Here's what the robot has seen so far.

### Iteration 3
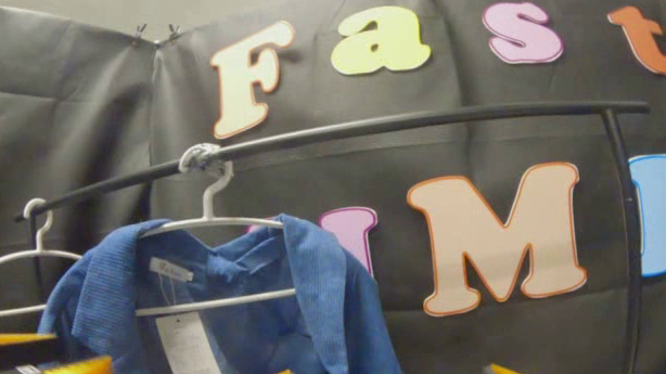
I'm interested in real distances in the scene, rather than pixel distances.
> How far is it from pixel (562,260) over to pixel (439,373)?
37.3 centimetres

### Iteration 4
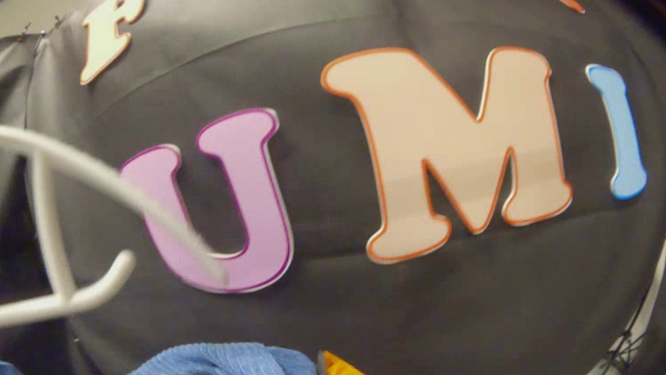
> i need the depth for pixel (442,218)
35.2 centimetres
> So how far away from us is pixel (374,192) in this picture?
35.7 centimetres
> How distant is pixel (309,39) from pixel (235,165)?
22.9 centimetres

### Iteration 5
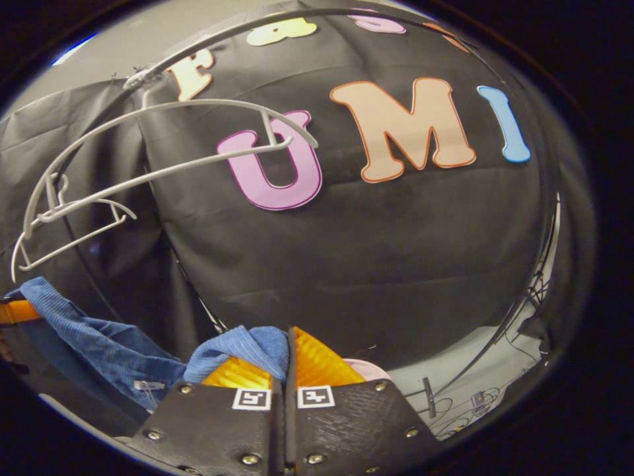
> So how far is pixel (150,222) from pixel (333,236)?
65.9 centimetres
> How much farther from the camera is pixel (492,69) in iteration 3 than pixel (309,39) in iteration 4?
35.7 centimetres
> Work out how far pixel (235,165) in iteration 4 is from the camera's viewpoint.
37.2 centimetres
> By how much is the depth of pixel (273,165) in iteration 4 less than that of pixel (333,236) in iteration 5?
23.9 centimetres
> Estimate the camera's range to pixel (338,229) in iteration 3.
71.1 centimetres
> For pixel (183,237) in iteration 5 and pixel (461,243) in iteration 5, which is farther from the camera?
Pixel (183,237) in iteration 5
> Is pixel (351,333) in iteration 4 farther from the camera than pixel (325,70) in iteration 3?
No
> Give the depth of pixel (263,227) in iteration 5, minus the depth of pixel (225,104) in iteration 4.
25.7 centimetres
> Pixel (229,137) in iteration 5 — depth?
52.0 centimetres
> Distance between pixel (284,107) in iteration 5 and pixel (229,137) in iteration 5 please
19.1 centimetres
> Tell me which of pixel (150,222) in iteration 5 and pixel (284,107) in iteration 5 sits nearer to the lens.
Pixel (284,107) in iteration 5
